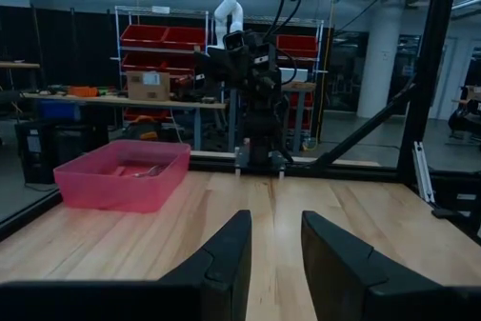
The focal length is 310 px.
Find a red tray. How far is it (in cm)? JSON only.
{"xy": [142, 36], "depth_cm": 374.5}
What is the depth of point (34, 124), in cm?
260.5
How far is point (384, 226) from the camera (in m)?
0.543
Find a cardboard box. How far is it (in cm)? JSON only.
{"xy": [149, 82], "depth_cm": 262.9}
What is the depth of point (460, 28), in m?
4.357
